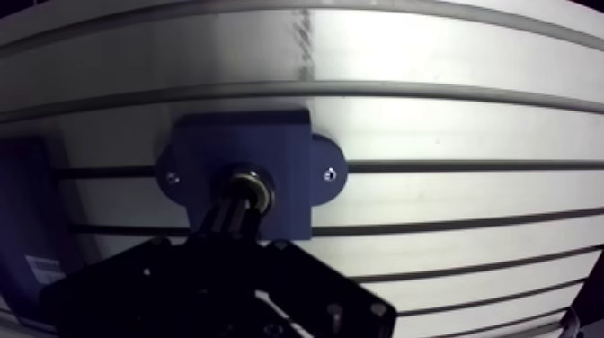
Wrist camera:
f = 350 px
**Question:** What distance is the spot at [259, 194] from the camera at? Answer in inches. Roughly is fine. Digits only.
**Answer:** 7

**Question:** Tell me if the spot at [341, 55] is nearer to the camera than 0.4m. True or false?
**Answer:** true

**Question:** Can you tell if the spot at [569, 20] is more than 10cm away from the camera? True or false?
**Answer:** true

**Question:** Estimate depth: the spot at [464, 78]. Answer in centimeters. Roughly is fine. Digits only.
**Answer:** 18

